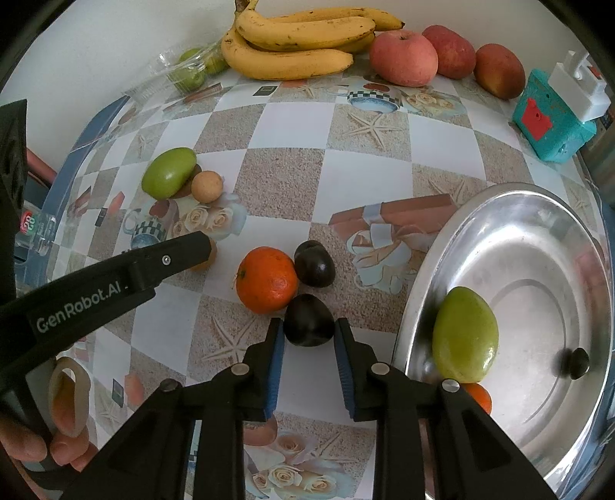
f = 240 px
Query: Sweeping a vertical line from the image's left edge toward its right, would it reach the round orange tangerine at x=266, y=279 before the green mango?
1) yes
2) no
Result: 1) yes
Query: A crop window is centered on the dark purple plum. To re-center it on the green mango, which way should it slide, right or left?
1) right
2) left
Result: 1) right
